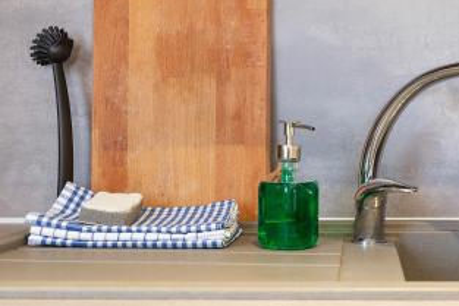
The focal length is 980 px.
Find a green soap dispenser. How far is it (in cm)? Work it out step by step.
Pixel: (288, 201)
Edges: (286, 249), (292, 122)
Span in the image = √((292 − 286)² + (249 − 122)²) = 127 px
Physical span ≈ 15.9 cm
Depth = focal length × physical span ÷ span in the image = 980 × 15.9 ÷ 127 = 122.7 cm
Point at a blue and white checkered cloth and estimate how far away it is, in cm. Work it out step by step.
Pixel: (141, 230)
Edges: (27, 221), (241, 230)
Span in the image = √((241 − 27)² + (230 − 221)²) = 214 px
Physical span ≈ 26.7 cm
Depth = focal length × physical span ÷ span in the image = 980 × 26.7 ÷ 214 = 122.3 cm
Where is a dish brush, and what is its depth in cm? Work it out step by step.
Pixel: (57, 56)
Edges: (50, 27), (60, 192)
Span in the image = √((60 − 50)² + (192 − 27)²) = 165 px
Physical span ≈ 23.4 cm
Depth = focal length × physical span ÷ span in the image = 980 × 23.4 ÷ 165 = 139.0 cm
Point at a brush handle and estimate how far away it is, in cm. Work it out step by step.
Pixel: (63, 129)
Edges: (59, 63), (60, 192)
Span in the image = √((60 − 59)² + (192 − 63)²) = 129 px
Physical span ≈ 18.0 cm
Depth = focal length × physical span ÷ span in the image = 980 × 18.0 ÷ 129 = 136.7 cm
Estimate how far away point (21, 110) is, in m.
1.420
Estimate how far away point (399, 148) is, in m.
1.423
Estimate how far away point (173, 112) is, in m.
1.375
